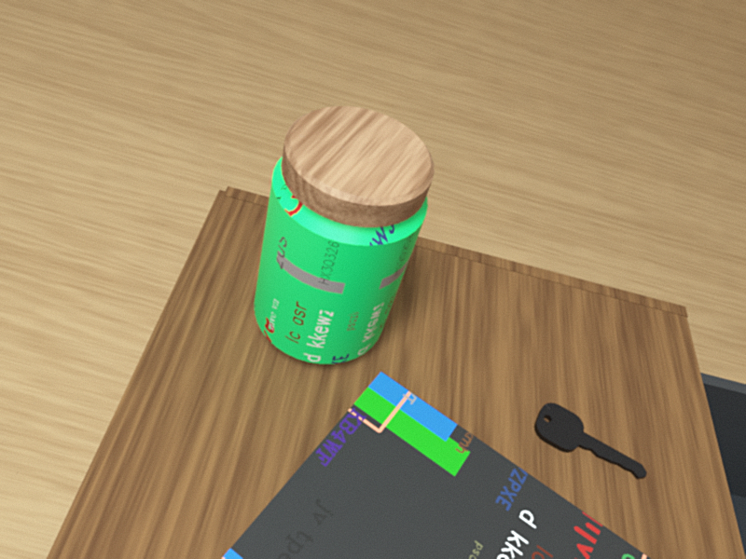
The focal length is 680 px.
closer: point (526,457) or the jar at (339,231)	The jar at (339,231).
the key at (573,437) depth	0.316 metres.
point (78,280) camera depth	0.697 metres.
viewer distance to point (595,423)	0.329 metres.
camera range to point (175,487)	0.263 metres.
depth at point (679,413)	0.345 metres.
